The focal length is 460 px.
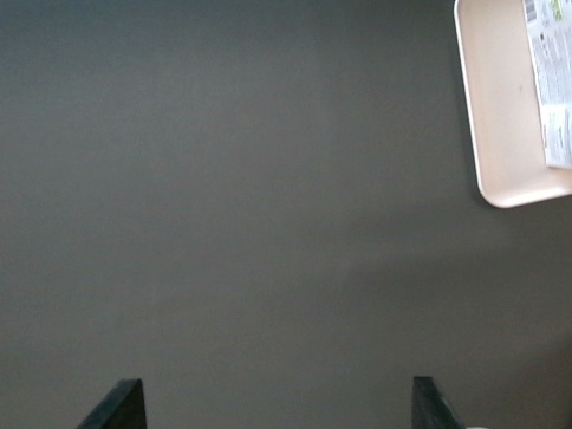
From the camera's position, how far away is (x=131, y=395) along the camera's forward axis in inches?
5.44

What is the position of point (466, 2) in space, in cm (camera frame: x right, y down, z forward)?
(20.5, -24.0, 51.9)

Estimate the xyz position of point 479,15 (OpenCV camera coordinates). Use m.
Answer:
(0.222, -0.227, 0.521)

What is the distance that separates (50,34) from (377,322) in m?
0.523

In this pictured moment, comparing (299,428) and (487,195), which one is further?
(299,428)

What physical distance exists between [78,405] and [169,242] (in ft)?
0.880

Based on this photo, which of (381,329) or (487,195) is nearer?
(487,195)

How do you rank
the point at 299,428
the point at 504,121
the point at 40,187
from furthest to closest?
the point at 299,428 > the point at 40,187 > the point at 504,121

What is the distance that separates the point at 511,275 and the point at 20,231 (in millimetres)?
624

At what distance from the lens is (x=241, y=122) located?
553 mm

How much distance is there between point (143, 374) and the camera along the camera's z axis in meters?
0.614

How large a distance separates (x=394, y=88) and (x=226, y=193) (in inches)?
9.30

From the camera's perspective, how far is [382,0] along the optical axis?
0.524m

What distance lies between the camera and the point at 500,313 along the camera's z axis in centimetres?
58.0

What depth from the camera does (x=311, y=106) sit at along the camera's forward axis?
21.51 inches

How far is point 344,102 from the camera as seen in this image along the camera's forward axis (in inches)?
21.42

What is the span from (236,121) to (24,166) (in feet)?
0.872

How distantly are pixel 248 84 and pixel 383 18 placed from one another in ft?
0.564

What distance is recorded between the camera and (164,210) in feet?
1.885

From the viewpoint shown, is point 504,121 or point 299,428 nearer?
point 504,121

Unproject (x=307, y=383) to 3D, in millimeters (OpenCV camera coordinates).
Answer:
(30, 228, 607)

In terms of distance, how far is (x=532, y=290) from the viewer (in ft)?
1.878

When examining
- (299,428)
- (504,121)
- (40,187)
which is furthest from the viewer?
(299,428)
